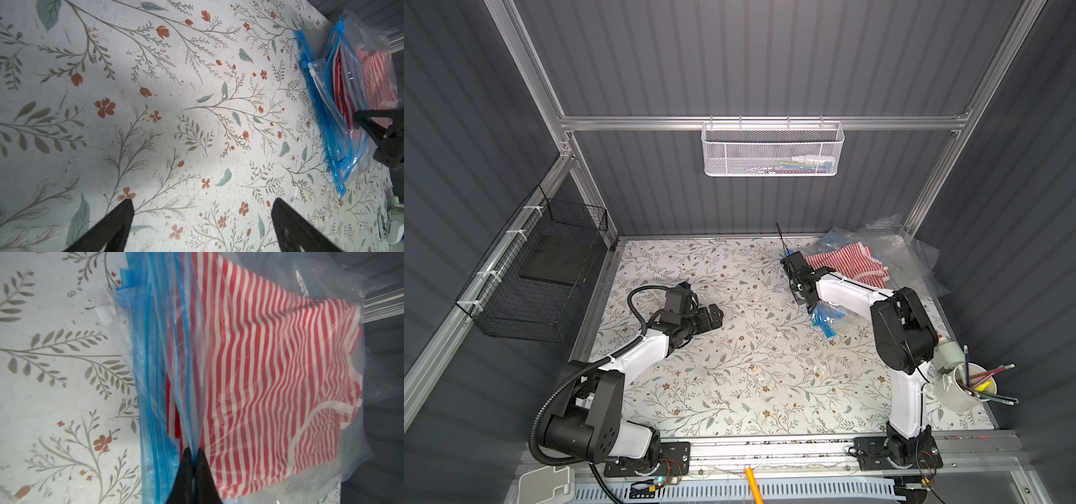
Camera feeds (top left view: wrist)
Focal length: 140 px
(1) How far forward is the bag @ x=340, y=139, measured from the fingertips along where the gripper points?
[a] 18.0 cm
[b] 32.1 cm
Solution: a
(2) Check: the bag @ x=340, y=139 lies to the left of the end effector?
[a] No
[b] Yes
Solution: a
